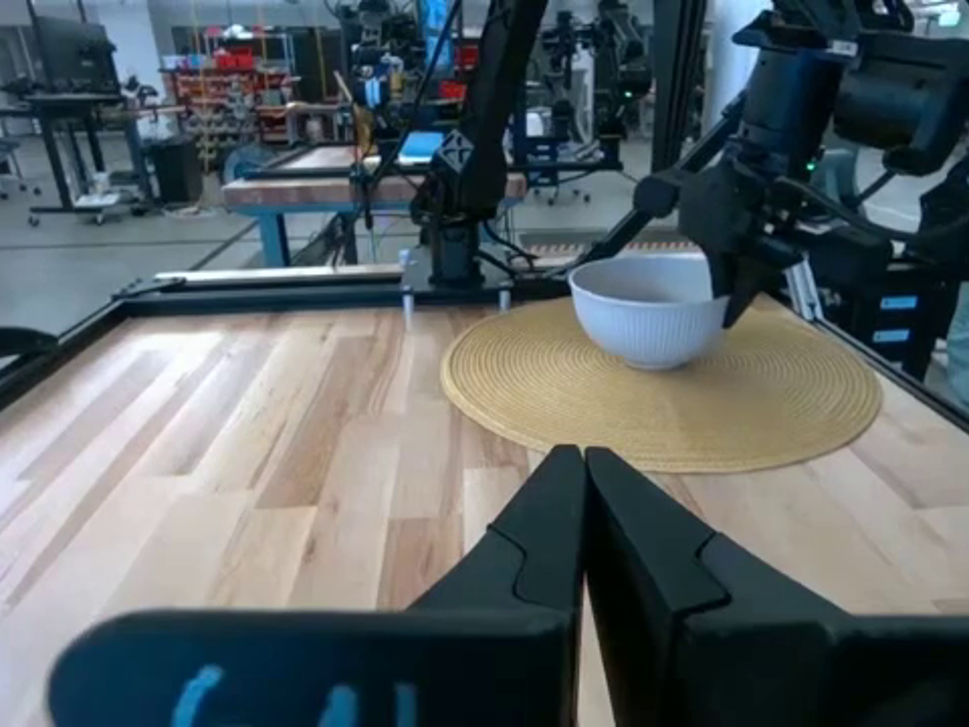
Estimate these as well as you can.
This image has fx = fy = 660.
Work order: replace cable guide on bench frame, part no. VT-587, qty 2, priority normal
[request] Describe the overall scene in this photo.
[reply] A wooden tabletop with a dark frame fills the foreground, with black gripper fingers at the bottom edge and a robot arm holding a white bowl over a round tan mat. Behind it is a workshop or lab with other workbenches, equipment and shelves holding red items.
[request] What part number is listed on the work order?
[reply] VT-587
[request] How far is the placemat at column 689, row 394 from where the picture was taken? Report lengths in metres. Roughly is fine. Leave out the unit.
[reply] 0.53
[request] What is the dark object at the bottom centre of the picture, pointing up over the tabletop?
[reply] A pair of black gripper fingers
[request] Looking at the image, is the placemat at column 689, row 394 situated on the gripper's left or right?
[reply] right
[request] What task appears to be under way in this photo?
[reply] A robot arm seems to be placing or picking up a piece of tableware at a table setting.
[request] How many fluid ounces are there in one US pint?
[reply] 16 US fluid ounces
